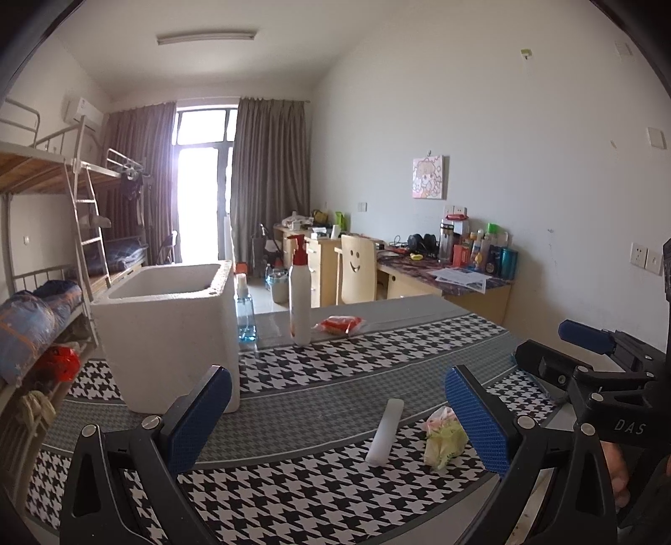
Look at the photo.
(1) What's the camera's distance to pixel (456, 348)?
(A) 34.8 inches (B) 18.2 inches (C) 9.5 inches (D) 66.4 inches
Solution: B
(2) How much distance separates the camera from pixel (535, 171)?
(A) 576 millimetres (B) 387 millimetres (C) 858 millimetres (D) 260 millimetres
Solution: C
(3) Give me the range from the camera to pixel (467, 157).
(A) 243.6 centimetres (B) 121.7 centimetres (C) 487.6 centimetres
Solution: B
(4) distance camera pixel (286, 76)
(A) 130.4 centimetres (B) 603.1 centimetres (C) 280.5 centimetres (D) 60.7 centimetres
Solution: C
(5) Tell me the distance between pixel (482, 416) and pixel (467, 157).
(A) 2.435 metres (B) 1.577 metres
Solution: B
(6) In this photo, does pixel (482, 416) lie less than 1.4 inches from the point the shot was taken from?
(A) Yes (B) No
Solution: B
